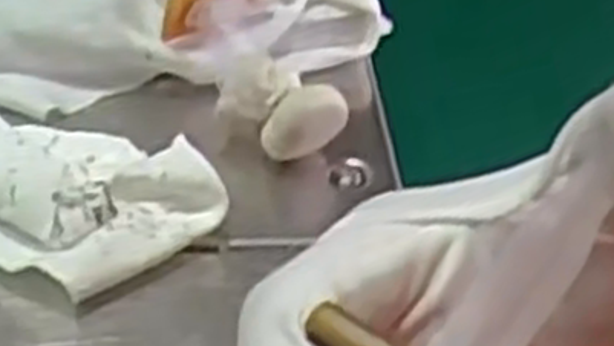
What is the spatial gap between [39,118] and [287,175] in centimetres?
9.9

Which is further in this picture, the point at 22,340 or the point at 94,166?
the point at 94,166

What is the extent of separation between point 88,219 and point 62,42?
89 mm

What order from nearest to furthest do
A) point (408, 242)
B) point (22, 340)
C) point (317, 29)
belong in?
point (408, 242)
point (22, 340)
point (317, 29)

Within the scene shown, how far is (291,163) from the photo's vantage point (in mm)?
458

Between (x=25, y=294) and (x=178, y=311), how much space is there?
0.051 meters

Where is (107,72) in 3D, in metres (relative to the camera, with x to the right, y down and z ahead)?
(-0.080, -0.040, 0.479)

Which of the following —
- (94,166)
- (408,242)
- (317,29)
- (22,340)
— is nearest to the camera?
(408,242)

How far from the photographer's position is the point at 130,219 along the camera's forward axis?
0.410 meters

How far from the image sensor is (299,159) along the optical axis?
1.503 feet

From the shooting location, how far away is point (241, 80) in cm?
45.2

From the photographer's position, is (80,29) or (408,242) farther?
(80,29)

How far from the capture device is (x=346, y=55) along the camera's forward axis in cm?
50.7

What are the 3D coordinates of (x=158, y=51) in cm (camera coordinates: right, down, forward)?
(-5.9, -4.8, 47.5)

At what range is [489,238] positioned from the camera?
9.13 inches

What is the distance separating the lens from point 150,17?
1.549 ft

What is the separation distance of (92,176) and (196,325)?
0.255ft

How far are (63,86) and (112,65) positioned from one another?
0.069 ft

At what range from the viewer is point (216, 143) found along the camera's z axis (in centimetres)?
47.4

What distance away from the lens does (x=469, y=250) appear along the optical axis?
0.231m

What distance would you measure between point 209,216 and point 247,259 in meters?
0.021

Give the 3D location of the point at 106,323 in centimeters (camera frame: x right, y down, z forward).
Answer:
(-6.6, 5.0, 39.3)
